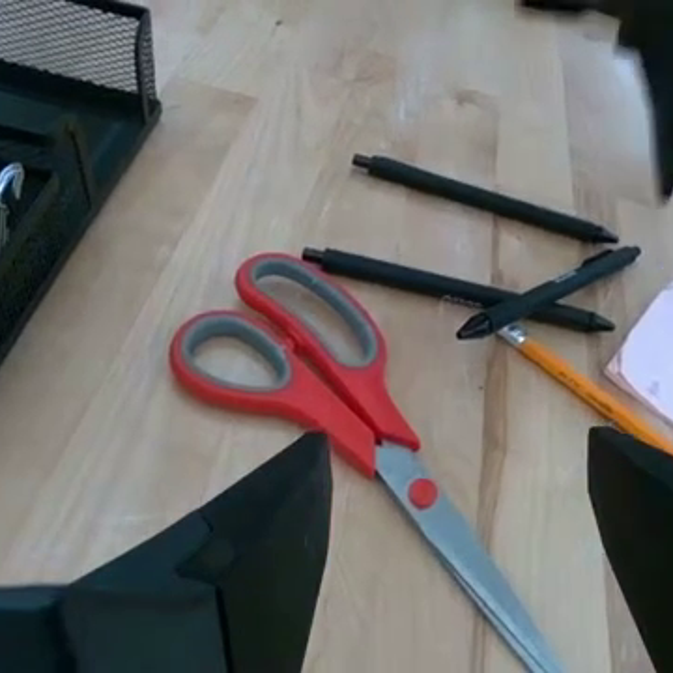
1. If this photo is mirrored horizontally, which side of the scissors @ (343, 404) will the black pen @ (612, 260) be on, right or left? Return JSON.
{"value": "left"}
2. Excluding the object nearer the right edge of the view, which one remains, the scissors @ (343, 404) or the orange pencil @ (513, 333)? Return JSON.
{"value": "the scissors"}
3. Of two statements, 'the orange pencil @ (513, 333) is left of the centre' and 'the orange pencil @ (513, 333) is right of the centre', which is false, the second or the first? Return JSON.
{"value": "the first"}
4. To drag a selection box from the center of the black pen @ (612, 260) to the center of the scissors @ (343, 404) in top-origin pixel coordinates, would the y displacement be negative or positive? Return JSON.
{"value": "positive"}
